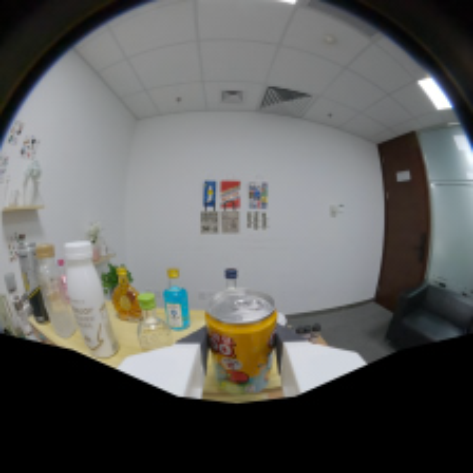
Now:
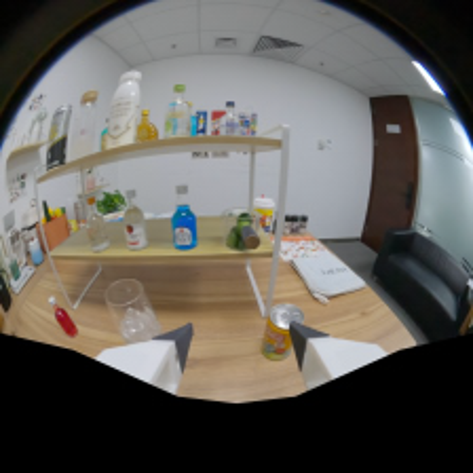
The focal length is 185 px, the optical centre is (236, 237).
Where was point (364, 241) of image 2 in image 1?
[378, 301]
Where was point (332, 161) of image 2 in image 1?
[345, 226]
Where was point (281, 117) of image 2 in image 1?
[292, 185]
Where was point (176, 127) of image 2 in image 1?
hidden
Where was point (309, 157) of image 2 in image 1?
[321, 226]
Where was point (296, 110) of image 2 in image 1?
[307, 175]
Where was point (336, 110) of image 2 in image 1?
[347, 168]
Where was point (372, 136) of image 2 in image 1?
[383, 189]
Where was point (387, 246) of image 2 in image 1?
[401, 310]
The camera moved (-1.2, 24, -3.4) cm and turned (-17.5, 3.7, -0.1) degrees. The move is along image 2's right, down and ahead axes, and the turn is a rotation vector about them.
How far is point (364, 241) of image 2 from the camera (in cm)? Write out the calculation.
Same point in image 1: (378, 301)
Lens distortion: too large to triangulate
Estimated depth ≈ 251.0 cm
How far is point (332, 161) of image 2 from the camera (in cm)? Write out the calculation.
Same point in image 1: (345, 226)
Lens distortion: too large to triangulate
Estimated depth ≈ 204.1 cm
